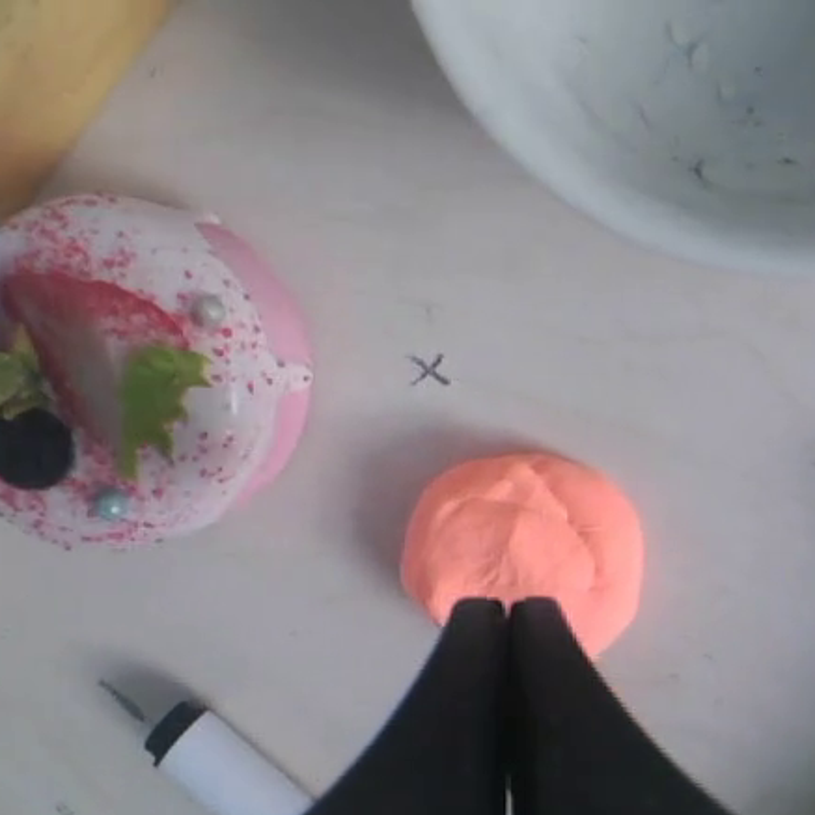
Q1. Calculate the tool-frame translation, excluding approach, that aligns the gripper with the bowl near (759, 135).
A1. Move 0.047 meters to the right and 0.062 meters up.

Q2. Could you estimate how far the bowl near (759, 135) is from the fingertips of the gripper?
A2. 0.108 meters from the fingertips.

